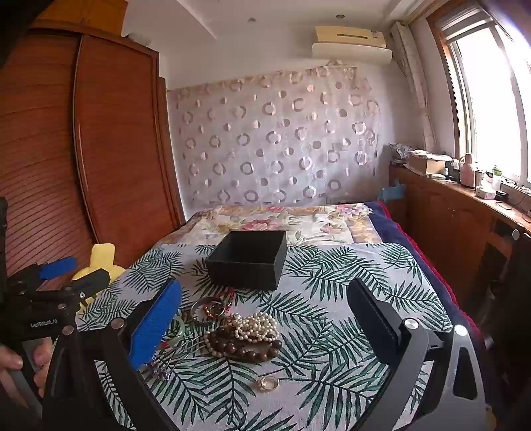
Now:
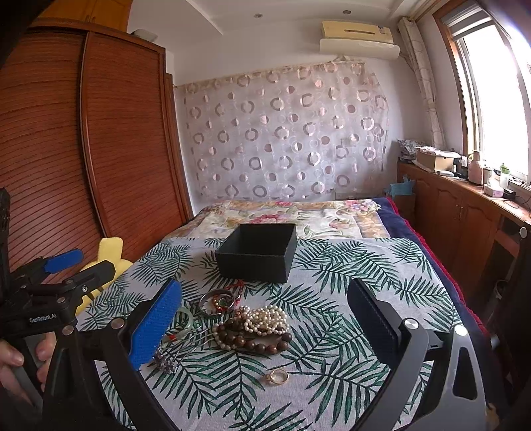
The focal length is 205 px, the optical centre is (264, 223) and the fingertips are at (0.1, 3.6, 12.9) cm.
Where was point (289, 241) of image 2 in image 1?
[279, 248]
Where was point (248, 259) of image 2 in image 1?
[239, 266]
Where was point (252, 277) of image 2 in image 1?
[242, 284]
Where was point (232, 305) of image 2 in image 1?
[223, 312]
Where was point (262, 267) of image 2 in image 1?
[252, 274]
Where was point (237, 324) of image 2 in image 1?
[228, 332]
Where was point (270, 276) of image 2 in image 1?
[260, 283]
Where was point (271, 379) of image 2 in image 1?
[262, 386]
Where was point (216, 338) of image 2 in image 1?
[207, 345]
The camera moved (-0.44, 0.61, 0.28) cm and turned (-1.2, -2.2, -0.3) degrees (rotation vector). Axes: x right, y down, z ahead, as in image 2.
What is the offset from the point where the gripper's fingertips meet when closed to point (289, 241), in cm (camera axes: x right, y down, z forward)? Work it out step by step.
Same point in image 1: (279, 248)
Lens distortion: small
Without the rotation = (279, 248) rotated by (1.2, 2.2, 0.3) degrees = (287, 244)
Shift in y = 244 - 241 = 3 px, too small to triangulate
Depth ≈ 36.4 cm
Right of the camera = (x - centre x) × depth / focal length = (289 - 264) × 36.4 / 205 = 4.4 cm
Down from the camera = (y - centre y) × depth / focal length = (241 - 223) × 36.4 / 205 = 3.2 cm
From the fingertips = (right, down, depth) - fingertips = (4.4, 3.2, 36.4) - (0.1, 3.6, 12.9) = (4.3, -0.4, 23.5) cm
Between the fingers? no
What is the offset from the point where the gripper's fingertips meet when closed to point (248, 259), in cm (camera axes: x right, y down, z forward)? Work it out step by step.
Same point in image 1: (239, 266)
Lens distortion: small
Without the rotation = (239, 266) rotated by (1.2, 2.2, 0.3) degrees = (247, 261)
Shift in y = 261 - 259 = 2 px, too small to triangulate
Depth ≈ 33.6 cm
Right of the camera = (x - centre x) × depth / focal length = (248 - 264) × 33.6 / 205 = -2.6 cm
Down from the camera = (y - centre y) × depth / focal length = (259 - 223) × 33.6 / 205 = 5.9 cm
From the fingertips = (right, down, depth) - fingertips = (-2.6, 5.9, 33.6) - (0.1, 3.6, 12.9) = (-2.7, 2.3, 20.7) cm
Between the fingers? no
